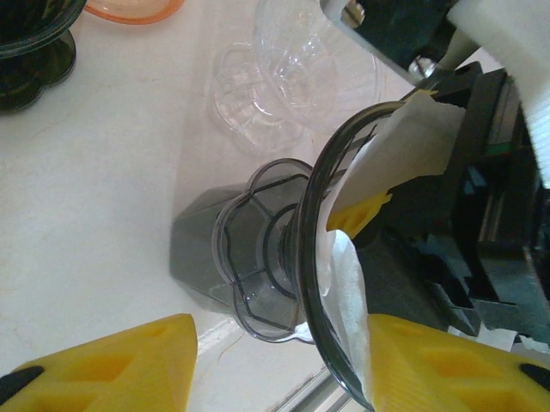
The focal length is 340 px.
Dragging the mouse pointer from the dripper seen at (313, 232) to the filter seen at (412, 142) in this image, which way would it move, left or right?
right
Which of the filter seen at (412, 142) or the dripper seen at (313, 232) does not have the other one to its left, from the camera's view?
the dripper
